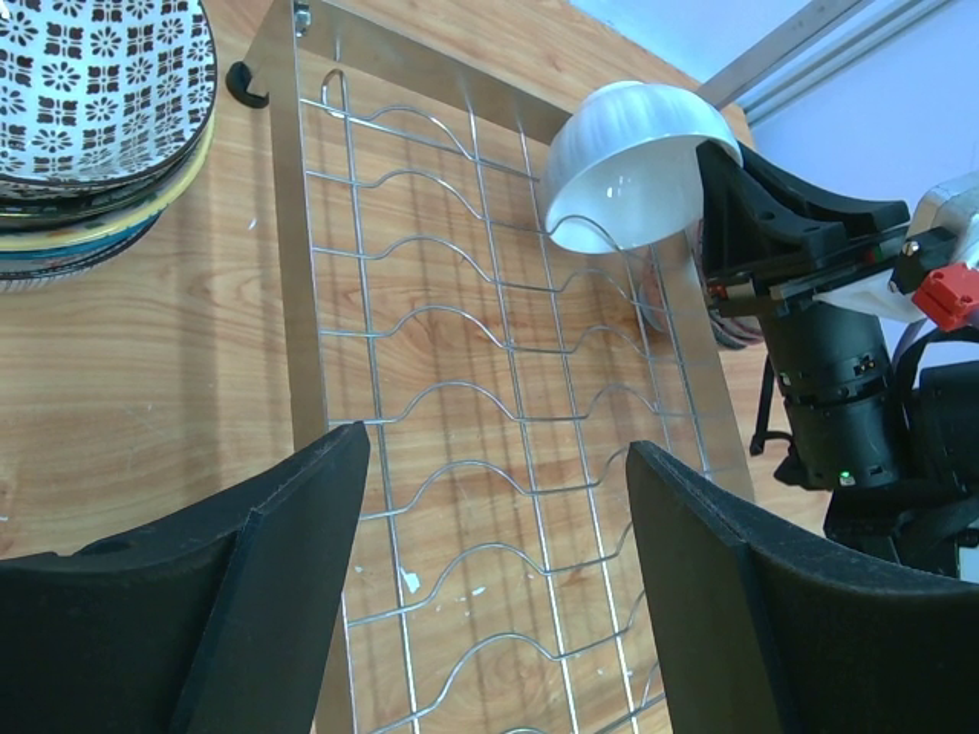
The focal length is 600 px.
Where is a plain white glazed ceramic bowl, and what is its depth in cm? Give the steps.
Location: (623, 172)
Edges: (573, 250), (691, 92)
Apparent size = sqrt((691 - 573)^2 + (250 - 92)^2) = 197 px
True size ≈ 11.5 cm
Depth = focal length * true size / apparent size = 600 * 11.5 / 197 = 35.0 cm
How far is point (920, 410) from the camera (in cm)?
29.2
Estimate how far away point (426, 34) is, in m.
0.421
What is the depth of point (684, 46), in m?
0.705
